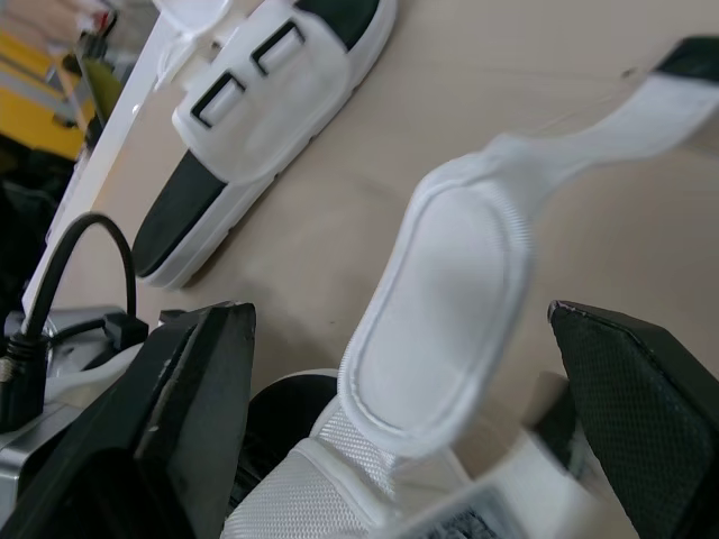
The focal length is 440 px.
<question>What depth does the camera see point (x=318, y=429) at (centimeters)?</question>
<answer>14.7 cm</answer>
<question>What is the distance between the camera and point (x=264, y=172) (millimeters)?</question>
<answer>265 mm</answer>
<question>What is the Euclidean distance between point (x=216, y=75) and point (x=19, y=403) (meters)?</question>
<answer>0.167 m</answer>
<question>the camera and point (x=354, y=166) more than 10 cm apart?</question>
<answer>yes</answer>
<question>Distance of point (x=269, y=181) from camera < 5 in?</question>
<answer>no</answer>
